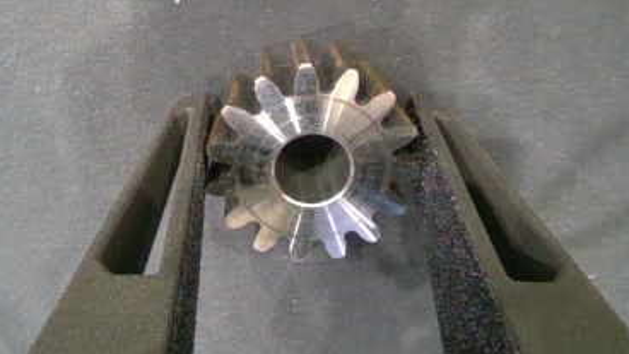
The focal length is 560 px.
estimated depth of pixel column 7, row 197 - 13.5 centimetres
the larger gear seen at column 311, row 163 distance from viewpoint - 12.1 centimetres
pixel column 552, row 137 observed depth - 14.3 centimetres
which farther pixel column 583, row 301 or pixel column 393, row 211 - pixel column 393, row 211
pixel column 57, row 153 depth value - 13.1 centimetres
